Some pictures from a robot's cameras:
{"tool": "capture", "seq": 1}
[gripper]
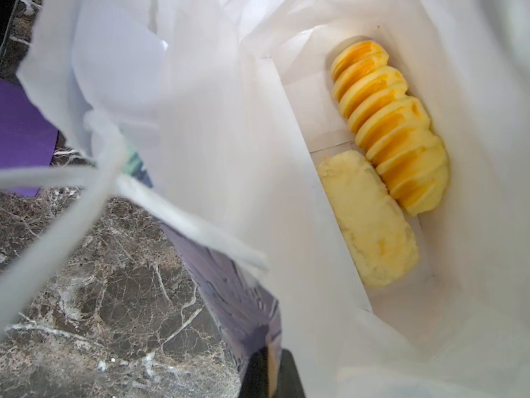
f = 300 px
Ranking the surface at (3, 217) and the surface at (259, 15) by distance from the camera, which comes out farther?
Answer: the surface at (3, 217)
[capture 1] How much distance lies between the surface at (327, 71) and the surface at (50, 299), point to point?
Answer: 31.7 cm
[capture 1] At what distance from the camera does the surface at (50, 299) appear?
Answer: 27.9 cm
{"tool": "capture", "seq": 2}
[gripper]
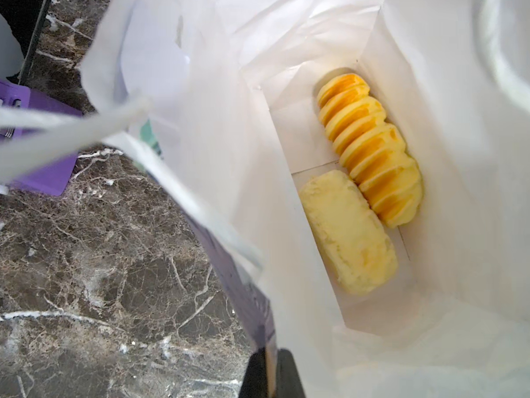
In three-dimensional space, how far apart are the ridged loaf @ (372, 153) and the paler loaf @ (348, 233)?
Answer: 6.7 cm
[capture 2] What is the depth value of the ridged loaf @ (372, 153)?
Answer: 25.4 cm
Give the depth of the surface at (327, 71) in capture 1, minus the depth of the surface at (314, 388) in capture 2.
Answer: 9.0 cm
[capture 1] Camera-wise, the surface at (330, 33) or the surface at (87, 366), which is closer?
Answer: the surface at (330, 33)
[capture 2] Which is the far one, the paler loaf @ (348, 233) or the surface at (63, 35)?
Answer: the surface at (63, 35)
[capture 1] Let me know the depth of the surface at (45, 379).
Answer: 27.1 cm
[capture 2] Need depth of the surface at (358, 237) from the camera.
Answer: 24.3 cm
